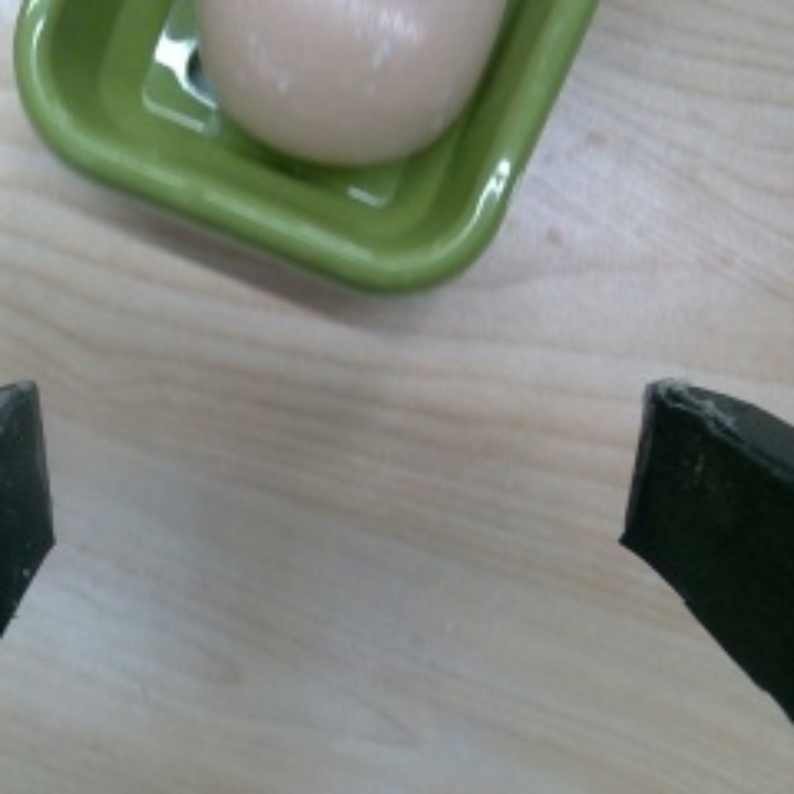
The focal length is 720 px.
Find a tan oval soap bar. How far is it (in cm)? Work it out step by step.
Position in the image: (342, 74)
Opposite edges: (210, 82), (478, 82)
Span in pixels = 478 - 210 = 268 px
Physical span ≈ 4.9 cm
Depth = focal length × physical span / span in pixels = 720 × 4.9 / 268 = 13.2 cm
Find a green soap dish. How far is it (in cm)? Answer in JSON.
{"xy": [124, 44], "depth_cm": 14.4}
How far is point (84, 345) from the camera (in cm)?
16.8
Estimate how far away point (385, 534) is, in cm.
17.7
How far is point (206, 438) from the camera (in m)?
0.173
